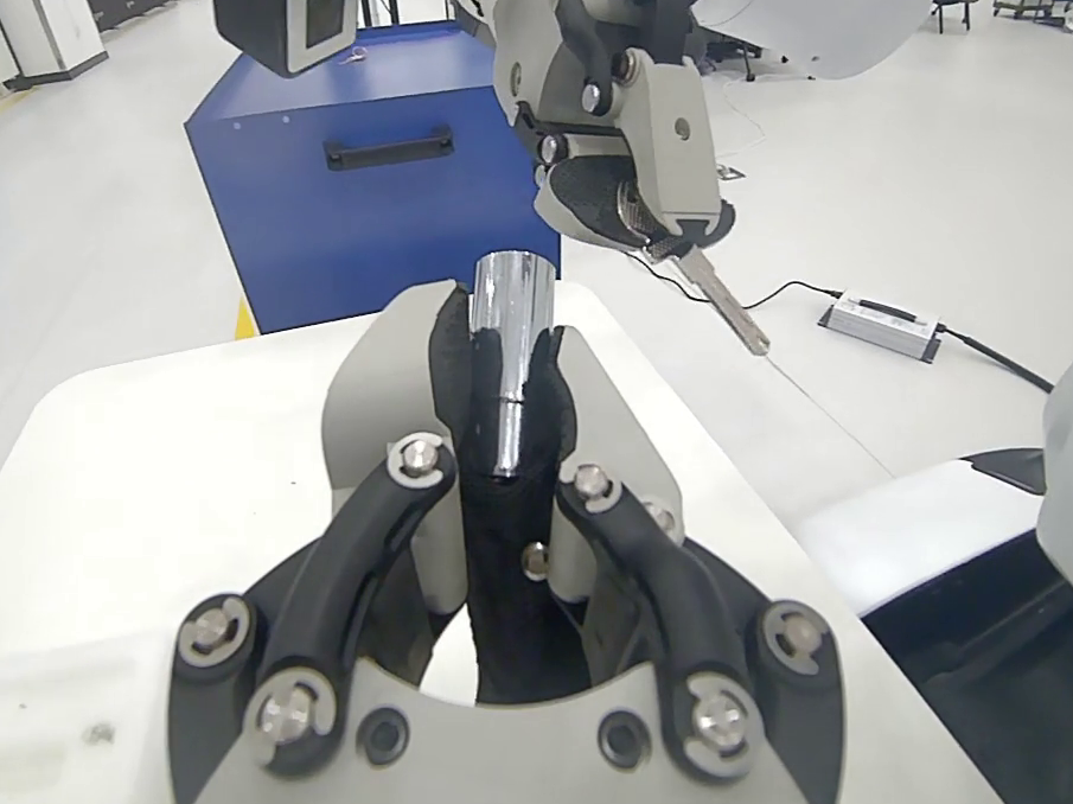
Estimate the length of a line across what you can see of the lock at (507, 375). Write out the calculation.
Physical span ~ 4.9 cm
Edge pixels: (501, 475), (515, 250)
Span in the image = sqrt((515 - 501)**2 + (475 - 250)**2) = 225 px
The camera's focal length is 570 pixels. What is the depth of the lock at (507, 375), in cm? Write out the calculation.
Depth = focal length * physical span / span in the image = 570 * 4.9 / 225 = 12.4 cm
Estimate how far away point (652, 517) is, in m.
0.09
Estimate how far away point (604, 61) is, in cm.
16.2
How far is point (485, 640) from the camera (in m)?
0.11
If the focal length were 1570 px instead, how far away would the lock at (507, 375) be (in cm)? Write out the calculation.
Depth = focal length * physical span / span in the image = 1570 * 4.9 / 225 = 34.2 cm
